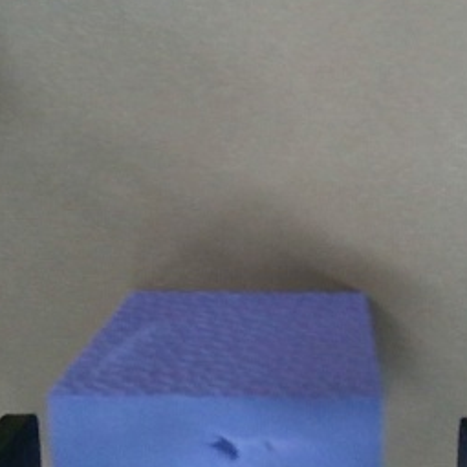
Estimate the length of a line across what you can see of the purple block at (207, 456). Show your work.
True size ≈ 5.7 cm
Opposite edges: (54, 456), (380, 456)
Size in pixels = 380 - 54 = 326 px
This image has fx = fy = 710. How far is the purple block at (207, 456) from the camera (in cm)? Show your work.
Depth = focal length · true size / size in pixels = 710 · 5.7 / 326 = 12.4 cm
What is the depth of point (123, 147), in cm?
17.8
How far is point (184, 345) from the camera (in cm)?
14.7
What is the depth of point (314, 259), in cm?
18.1
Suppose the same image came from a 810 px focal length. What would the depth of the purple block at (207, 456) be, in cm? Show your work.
Depth = focal length · true size / size in pixels = 810 · 5.7 / 326 = 14.2 cm
